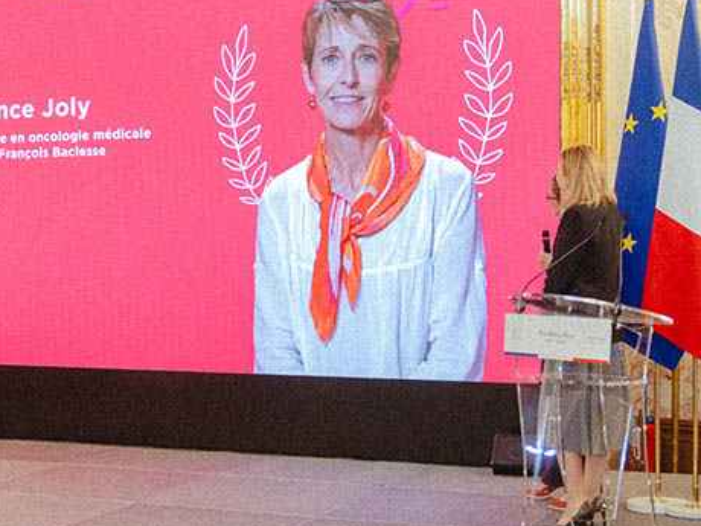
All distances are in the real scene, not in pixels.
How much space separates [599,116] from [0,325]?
12.0 ft

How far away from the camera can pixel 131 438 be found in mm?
8337

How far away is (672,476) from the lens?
7.45 m

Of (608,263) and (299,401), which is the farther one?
(299,401)

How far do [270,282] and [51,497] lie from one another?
1.86 metres

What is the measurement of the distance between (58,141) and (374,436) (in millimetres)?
2512

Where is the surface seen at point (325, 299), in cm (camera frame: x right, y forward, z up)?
(-14, 787, -19)

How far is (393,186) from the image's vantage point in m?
7.78

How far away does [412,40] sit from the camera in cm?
777

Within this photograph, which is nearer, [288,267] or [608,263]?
[608,263]

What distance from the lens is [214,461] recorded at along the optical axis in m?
7.80

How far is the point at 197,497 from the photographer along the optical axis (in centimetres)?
674

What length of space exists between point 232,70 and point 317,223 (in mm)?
975

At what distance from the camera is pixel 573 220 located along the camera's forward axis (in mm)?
5852

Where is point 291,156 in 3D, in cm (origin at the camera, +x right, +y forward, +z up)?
(-31, 796, 56)

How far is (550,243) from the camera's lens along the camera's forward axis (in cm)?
738

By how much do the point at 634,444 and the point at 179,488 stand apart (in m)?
2.10

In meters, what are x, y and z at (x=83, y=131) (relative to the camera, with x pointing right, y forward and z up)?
(-1.52, 8.43, 0.75)

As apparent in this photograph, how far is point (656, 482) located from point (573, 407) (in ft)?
3.22

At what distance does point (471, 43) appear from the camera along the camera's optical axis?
25.1ft
